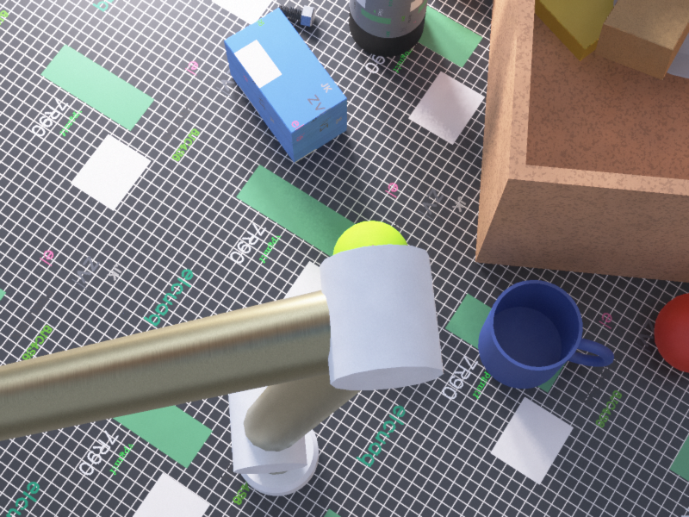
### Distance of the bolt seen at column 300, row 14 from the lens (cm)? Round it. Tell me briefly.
Depth: 113cm.

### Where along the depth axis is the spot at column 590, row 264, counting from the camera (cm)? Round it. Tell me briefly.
105cm from the camera.

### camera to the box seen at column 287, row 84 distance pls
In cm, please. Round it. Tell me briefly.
About 105cm.

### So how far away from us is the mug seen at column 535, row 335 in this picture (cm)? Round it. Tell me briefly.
Somewhere near 105cm.

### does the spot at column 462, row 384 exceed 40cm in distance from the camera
yes

